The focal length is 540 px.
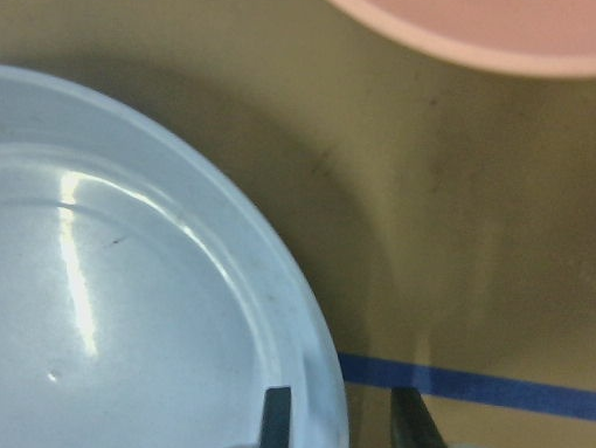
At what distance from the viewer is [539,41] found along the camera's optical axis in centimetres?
9.4

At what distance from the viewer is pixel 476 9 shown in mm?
104

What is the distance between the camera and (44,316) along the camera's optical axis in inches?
7.06

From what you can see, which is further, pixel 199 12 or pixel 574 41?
pixel 199 12

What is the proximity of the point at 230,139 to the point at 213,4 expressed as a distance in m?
0.037

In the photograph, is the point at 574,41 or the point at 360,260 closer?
the point at 574,41

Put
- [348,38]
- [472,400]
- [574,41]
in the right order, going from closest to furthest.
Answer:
[574,41] → [348,38] → [472,400]

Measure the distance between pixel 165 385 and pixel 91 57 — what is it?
105 mm

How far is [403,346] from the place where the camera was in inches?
6.45

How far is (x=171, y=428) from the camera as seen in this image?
0.602 feet

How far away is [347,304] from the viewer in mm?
163

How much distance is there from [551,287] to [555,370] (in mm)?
26

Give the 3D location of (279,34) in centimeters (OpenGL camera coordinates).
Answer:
(-0.5, 5.1, -14.6)

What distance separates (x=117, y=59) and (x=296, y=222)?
2.73 inches

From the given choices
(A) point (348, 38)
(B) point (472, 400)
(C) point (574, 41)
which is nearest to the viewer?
(C) point (574, 41)

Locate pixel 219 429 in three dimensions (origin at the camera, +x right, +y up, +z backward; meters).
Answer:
(-0.026, -0.069, -0.180)

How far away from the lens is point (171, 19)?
0.149 meters

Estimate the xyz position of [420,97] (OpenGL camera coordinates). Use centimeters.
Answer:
(3.3, 3.4, -14.5)

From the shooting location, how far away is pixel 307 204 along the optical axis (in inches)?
6.17

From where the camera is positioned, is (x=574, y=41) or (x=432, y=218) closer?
(x=574, y=41)

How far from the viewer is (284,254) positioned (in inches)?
5.85

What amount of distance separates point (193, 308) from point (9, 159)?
7.2 cm
